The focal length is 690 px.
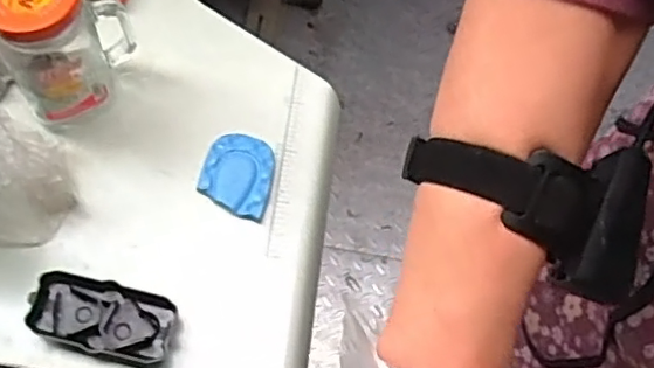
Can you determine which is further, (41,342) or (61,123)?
(61,123)

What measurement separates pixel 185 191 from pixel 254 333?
0.451ft

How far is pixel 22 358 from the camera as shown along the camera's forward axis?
513 mm

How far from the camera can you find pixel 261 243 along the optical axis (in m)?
0.577

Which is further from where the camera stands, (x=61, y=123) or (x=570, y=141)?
(x=61, y=123)

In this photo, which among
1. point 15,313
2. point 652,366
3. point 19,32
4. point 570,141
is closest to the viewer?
point 570,141

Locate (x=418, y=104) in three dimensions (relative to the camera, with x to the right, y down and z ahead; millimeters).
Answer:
(207, -183, 1613)

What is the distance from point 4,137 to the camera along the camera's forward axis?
20.56 inches

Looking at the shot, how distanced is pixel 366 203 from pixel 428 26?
0.509 metres

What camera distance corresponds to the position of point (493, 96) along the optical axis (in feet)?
0.989

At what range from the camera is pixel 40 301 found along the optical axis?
51.9cm

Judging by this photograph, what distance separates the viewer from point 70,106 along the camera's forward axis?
1.874 feet

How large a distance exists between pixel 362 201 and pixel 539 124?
117.2 centimetres

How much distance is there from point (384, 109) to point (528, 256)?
1.313 m

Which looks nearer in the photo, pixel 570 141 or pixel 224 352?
pixel 570 141

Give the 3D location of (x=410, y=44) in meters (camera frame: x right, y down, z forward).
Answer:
(0.195, -0.332, 1.676)

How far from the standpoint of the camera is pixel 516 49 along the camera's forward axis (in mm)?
298

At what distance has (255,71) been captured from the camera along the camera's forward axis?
0.650m

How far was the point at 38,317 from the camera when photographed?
51.2cm

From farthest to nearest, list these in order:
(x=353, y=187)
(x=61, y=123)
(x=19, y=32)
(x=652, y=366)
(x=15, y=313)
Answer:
1. (x=353, y=187)
2. (x=61, y=123)
3. (x=15, y=313)
4. (x=19, y=32)
5. (x=652, y=366)

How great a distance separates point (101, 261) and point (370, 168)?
0.993 metres

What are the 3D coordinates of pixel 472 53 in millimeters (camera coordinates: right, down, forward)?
(63, -57, 310)

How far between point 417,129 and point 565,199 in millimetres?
1305
